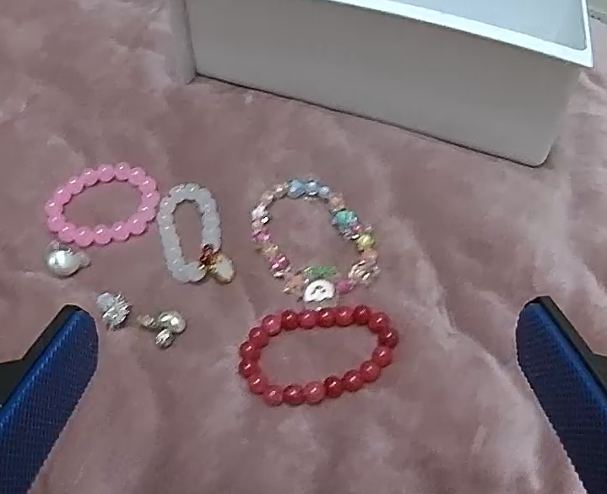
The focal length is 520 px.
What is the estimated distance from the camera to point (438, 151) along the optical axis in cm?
33.9

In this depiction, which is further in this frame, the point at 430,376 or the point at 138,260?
the point at 138,260

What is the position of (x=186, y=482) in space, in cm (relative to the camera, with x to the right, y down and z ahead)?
(-5.1, 10.6, 21.0)

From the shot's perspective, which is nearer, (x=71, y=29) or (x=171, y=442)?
(x=171, y=442)

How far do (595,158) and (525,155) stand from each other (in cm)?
6.8

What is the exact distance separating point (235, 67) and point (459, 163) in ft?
0.599

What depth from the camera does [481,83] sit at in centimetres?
29.8

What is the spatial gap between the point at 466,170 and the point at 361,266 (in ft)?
0.346

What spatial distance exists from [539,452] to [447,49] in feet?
0.755

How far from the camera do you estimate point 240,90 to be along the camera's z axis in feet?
1.257

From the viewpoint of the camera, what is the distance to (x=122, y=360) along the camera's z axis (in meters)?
0.250

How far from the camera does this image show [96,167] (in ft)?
1.099

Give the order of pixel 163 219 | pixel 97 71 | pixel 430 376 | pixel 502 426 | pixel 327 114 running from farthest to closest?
pixel 97 71
pixel 327 114
pixel 163 219
pixel 430 376
pixel 502 426

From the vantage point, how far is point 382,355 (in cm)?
24.6

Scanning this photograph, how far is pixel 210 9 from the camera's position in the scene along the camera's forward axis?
33.9cm

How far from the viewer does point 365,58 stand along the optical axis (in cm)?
32.1

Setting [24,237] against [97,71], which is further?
[97,71]

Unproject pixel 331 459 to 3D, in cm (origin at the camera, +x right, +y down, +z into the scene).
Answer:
(1.2, 9.5, 21.7)

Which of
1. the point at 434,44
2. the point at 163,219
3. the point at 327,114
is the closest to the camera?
the point at 434,44

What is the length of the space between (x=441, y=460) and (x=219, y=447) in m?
0.097

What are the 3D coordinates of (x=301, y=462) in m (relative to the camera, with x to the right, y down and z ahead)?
(-0.001, 0.096, 0.218)

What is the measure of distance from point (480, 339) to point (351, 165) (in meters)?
0.139

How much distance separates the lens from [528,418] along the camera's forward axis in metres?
0.222
